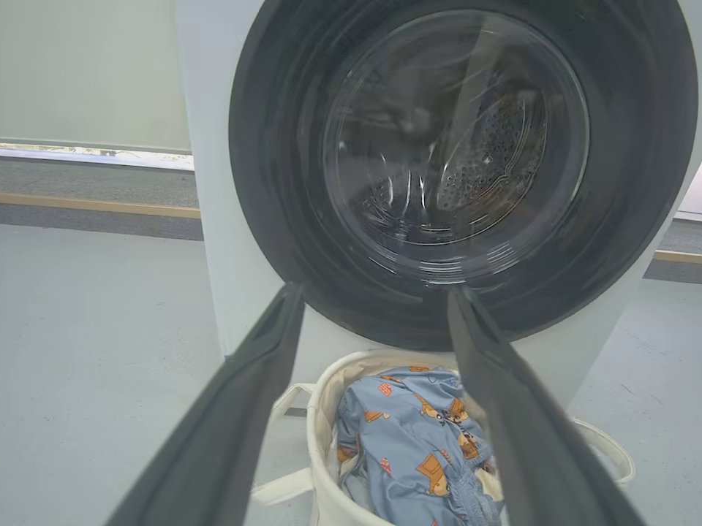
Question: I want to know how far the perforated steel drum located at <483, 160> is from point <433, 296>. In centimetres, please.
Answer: Approximately 18.4 cm.

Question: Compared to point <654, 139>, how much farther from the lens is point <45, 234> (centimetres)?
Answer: Approximately 90.3 cm.

